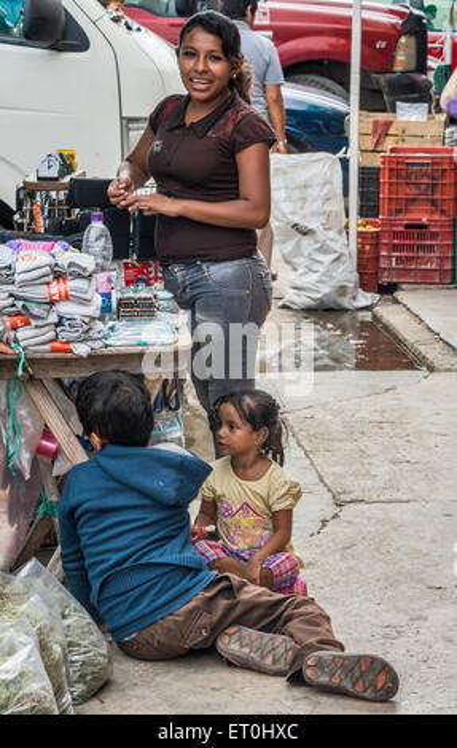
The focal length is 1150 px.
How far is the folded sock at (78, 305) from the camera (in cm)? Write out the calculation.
Edge pixels: (57, 313), (101, 302)
Actual span ≈ 14.6 cm
Apparent span = √((101 − 57)² + (313 − 302)²) = 45 px
Distance = focal length × actual span ÷ apparent span = 1150 × 14.6 ÷ 45 = 373.1 cm
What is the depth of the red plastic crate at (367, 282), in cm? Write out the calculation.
Edge pixels: (368, 271), (368, 292)
Actual span ≈ 17.0 cm
Apparent span = 292 − 271 = 21 px
Distance = focal length × actual span ÷ apparent span = 1150 × 17.0 ÷ 21 = 931.0 cm
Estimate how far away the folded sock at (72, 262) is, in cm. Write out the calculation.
Edge pixels: (54, 262), (95, 265)
Actual span ≈ 13.2 cm
Apparent span = √((95 − 54)² + (265 − 262)²) = 41 px
Distance = focal length × actual span ÷ apparent span = 1150 × 13.2 ÷ 41 = 370.2 cm
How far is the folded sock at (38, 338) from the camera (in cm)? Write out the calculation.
Edge pixels: (16, 338), (55, 331)
Actual span ≈ 13.0 cm
Apparent span = √((55 − 16)² + (338 − 331)²) = 40 px
Distance = focal length × actual span ÷ apparent span = 1150 × 13.0 ÷ 40 = 373.8 cm
